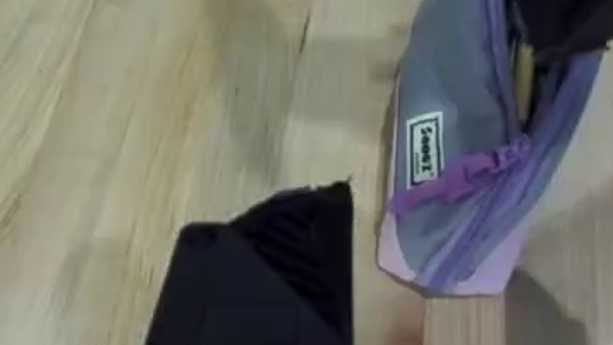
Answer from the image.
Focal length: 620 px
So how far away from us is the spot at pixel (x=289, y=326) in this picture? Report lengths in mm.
116
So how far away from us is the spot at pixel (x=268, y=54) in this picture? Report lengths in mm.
393
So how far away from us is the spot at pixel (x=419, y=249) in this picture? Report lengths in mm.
295
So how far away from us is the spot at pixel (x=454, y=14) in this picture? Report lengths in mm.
310
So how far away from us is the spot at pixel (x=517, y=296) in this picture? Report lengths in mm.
330
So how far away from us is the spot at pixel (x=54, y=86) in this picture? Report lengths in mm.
389
